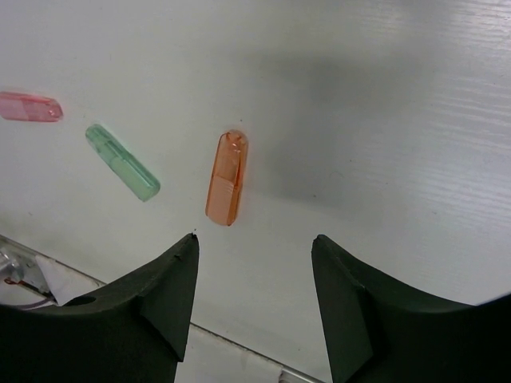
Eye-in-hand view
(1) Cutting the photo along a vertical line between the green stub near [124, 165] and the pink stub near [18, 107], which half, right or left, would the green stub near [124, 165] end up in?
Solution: Right.
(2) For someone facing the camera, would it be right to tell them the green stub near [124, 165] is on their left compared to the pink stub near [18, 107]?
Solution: Yes.
